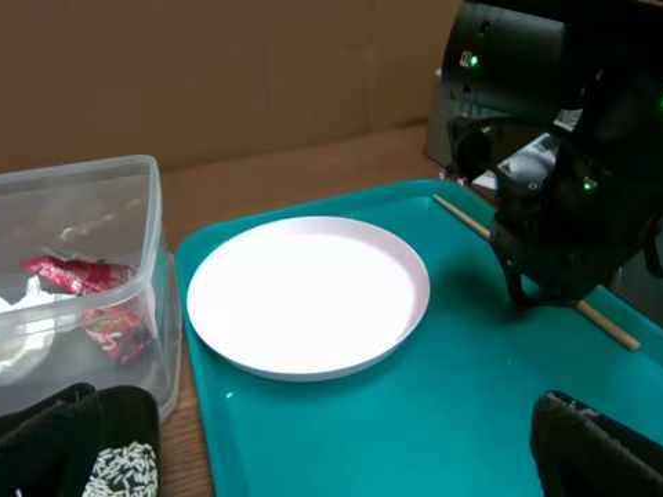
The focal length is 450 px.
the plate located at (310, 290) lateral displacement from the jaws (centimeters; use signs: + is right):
-0.7
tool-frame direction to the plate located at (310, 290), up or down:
down
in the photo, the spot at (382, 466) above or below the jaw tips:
below
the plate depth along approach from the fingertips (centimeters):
24.5
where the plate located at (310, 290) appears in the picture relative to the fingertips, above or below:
above
